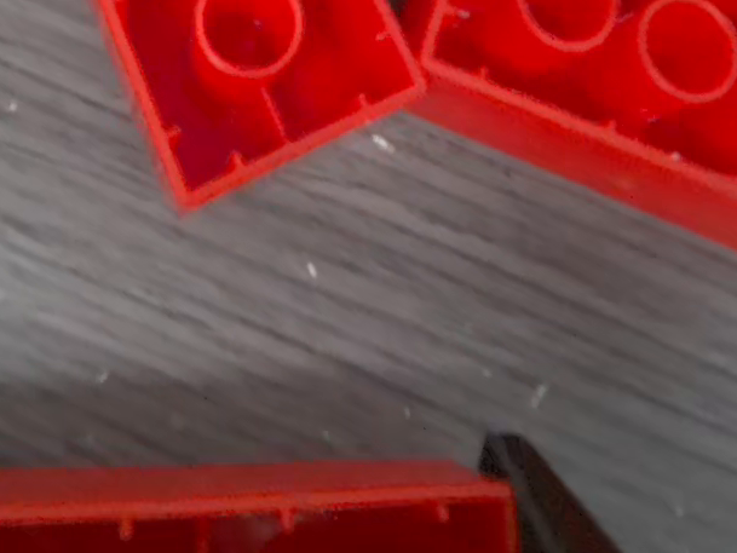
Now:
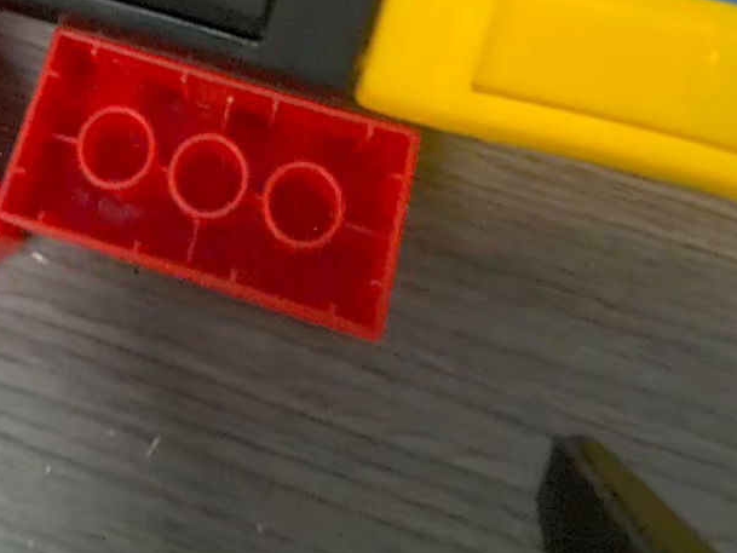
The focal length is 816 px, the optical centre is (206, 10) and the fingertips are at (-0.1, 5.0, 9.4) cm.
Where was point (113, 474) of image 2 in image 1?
[490, 427]
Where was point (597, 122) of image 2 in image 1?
out of view
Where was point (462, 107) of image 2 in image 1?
out of view
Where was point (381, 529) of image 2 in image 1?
out of view
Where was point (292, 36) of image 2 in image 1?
out of view
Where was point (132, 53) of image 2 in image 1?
out of view
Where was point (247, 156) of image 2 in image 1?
out of view
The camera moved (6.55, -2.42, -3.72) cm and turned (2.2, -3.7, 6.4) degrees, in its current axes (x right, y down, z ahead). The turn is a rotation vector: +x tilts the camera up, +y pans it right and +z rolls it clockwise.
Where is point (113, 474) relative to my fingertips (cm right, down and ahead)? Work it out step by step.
Match in image 1: (490, 427)
Lens distortion: small
With the camera's turn undone = (490, 427) rotated by (-2.2, 3.7, -6.4) degrees = (606, 440)
Disparity in x = 606 - 113 = 493 px
Pixels from centre = 606 - 206 = 400 px
Depth = (focal length * move right - pixels from centre * move ahead) / disparity = (816 * 6.55 - 400 * (-3.72)) / 493 = (5344.8 - (-1488)) / 493 = 6832.8 / 493 = 13.9 cm
Right of the camera ~ -1.6 cm
Down from the camera ~ 7.4 cm
Offset = (right, down, depth) - fingertips = (-1.6, 7.4, 13.9) - (-0.1, 5.0, 9.4) = (-1.5, 2.4, 4.5) cm
Would the fingertips close on that exact spot? no
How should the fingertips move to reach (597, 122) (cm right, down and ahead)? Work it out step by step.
Match in image 1: out of view, so can't triangulate
Depth ~ 12.1 cm
Right of the camera = (x - centre x) * depth / focal length = (597 - 206) * 12.1 / 816 = 5.8 cm
Down from the camera = (y - centre y) * depth / focal length = (122 - 10) * 12.1 / 816 = 1.7 cm
Offset = (right, down, depth) - fingertips = (5.8, 1.7, 12.1) - (-0.1, 5.0, 9.4) = (5.9, -3.3, 2.7) cm
Would the fingertips close on that exact spot? no
